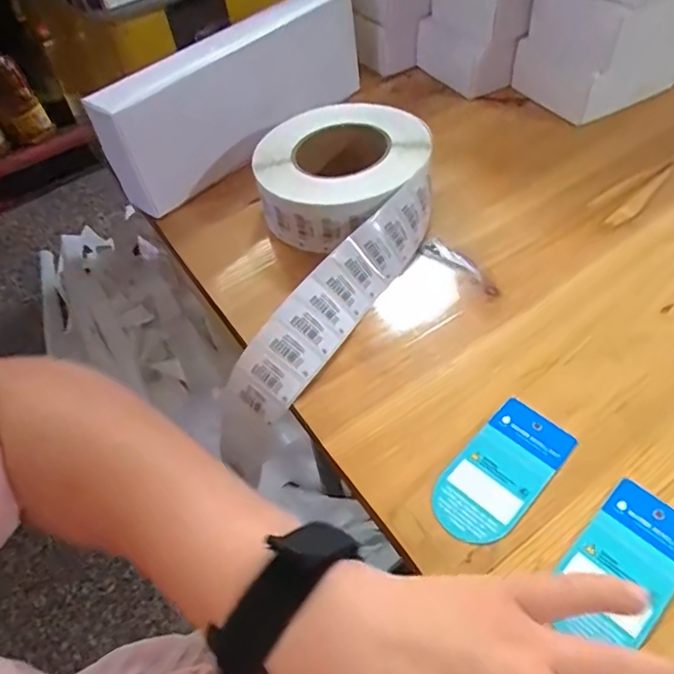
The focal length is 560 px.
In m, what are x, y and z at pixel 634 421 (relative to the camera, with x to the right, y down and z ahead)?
(0.179, 0.051, 0.338)

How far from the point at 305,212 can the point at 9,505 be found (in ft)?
0.904

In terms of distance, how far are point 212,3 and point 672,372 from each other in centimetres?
54.5

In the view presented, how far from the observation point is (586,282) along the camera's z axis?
410 millimetres

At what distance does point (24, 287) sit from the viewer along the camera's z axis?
173.4cm

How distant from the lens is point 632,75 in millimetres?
527

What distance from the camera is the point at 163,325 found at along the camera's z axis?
1324 millimetres

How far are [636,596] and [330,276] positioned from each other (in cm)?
26.3

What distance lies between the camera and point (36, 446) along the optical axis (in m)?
0.285

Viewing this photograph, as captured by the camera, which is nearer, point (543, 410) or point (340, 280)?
point (543, 410)

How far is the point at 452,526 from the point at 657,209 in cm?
32.1

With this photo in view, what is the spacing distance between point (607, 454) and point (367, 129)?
1.082 feet

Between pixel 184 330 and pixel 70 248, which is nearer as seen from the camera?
pixel 184 330

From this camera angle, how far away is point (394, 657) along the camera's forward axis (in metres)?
0.201

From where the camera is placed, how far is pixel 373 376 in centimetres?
37.6

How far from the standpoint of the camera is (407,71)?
0.632 meters

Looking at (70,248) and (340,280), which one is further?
(70,248)

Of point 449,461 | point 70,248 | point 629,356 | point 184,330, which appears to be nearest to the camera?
point 449,461

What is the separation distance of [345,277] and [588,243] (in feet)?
0.634

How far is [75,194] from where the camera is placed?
178.6 cm

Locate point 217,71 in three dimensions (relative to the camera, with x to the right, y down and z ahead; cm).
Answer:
(-10.4, -22.9, 48.5)

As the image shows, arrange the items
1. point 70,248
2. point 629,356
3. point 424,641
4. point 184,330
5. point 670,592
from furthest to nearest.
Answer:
point 70,248 > point 184,330 > point 629,356 > point 670,592 > point 424,641

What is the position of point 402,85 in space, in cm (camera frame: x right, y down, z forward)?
(7.3, -27.8, 62.0)
